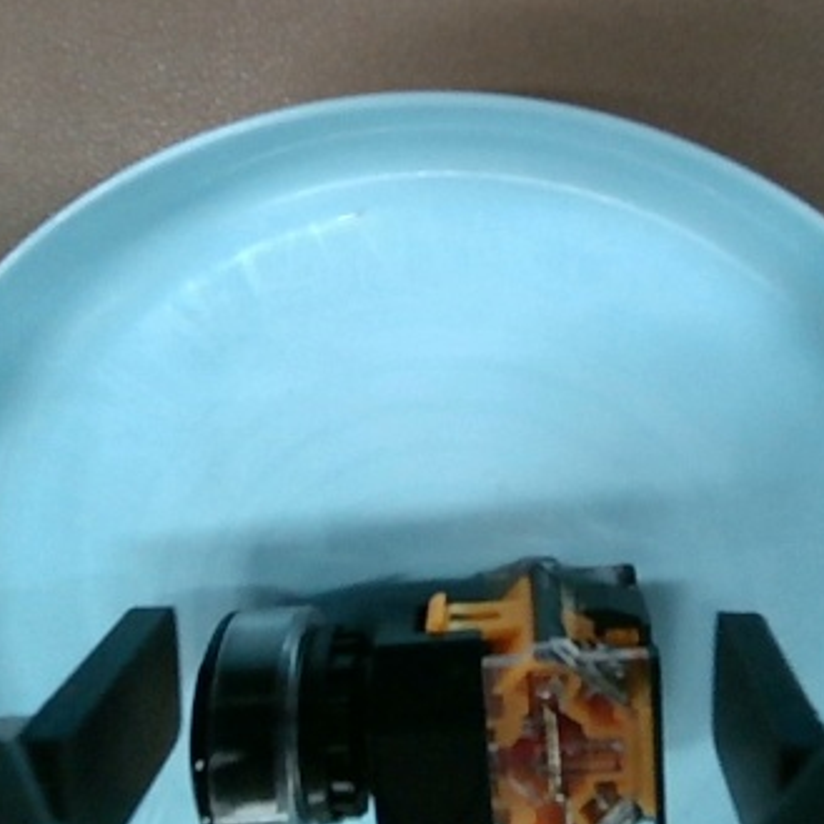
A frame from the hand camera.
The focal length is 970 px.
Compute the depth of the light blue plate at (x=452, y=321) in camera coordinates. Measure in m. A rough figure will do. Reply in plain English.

About 0.15 metres.

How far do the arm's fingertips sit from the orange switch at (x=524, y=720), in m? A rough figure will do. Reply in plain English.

The fingertips are 0.03 metres from the orange switch at (x=524, y=720).

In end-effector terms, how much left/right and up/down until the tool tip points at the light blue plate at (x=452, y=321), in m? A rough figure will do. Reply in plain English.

I'd say 0.00 metres right and 0.06 metres up.

